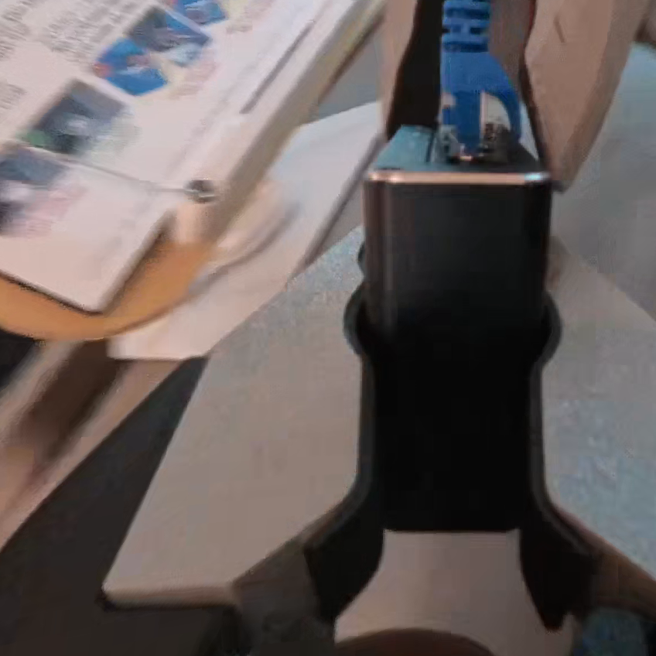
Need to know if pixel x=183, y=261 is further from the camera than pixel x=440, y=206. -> yes
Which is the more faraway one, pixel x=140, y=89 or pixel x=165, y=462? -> pixel x=140, y=89
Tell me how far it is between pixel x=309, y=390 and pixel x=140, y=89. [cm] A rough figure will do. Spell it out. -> twenty-six centimetres
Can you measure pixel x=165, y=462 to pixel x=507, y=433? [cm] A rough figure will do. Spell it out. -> five centimetres
